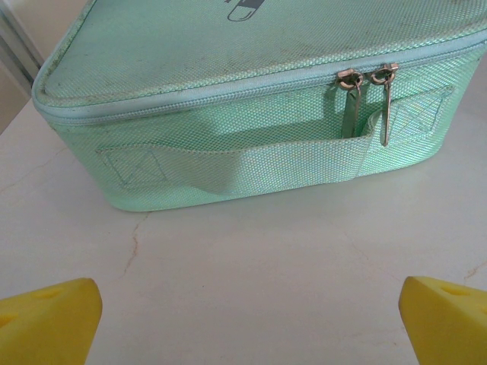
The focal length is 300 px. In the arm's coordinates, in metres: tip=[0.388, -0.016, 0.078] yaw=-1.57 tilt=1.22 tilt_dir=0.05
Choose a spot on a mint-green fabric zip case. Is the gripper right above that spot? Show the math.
Mint-green fabric zip case: at (228, 114)
Going straight down, the gripper lands at: (266, 350)
Gap right in the image ≈ -0.008 m
Gap up in the image ≈ 0.081 m
Image right, in the arm's axes = (cos(yaw), sin(yaw)) = (cos(-1.57), sin(-1.57)) = (0.001, -1.000)
Image up, in the arm's axes = (-sin(yaw), cos(yaw)) = (1.000, 0.001)
Move = gap right × image right + gap up × image up = -0.008 × (0.001, -1.000) + 0.081 × (1.000, 0.001) = (0.081, 0.008) m
New position = tip + move = (0.388, -0.016) + (0.081, 0.008) = (0.469, -0.008) m
Length of the move = √(0.081² + 0.008²) = 0.081 m
Lined up (within 0.02 m)? 0.081 ≥ 0.02, so no
